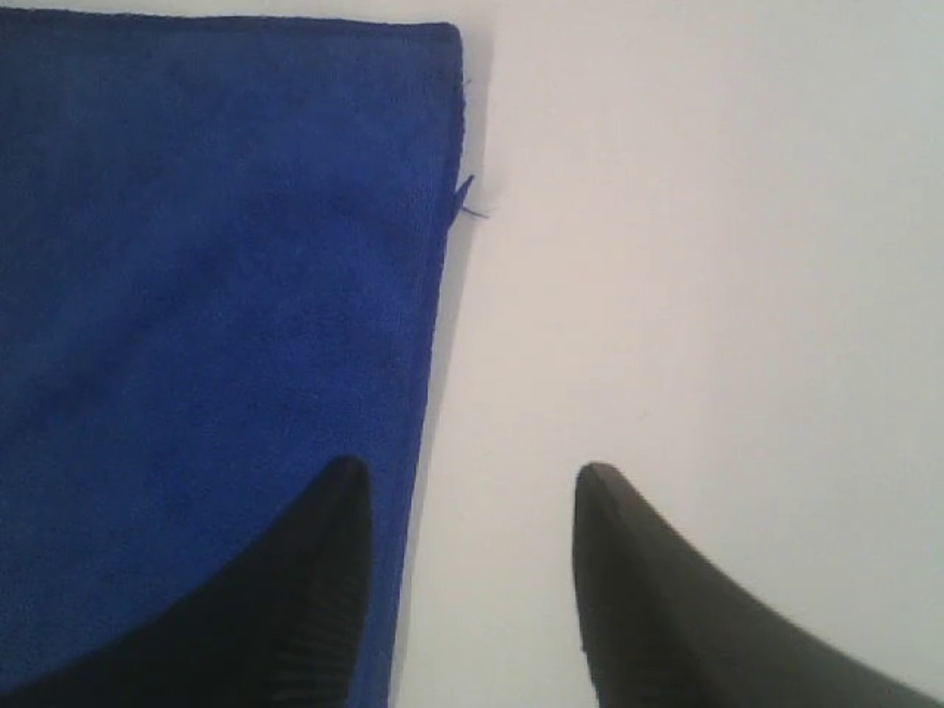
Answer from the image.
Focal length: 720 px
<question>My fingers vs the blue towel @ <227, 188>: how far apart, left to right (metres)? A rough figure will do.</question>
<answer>0.08 metres left or so.</answer>
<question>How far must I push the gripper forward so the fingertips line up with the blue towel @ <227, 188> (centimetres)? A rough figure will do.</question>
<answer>Roughly 15 centimetres.</answer>
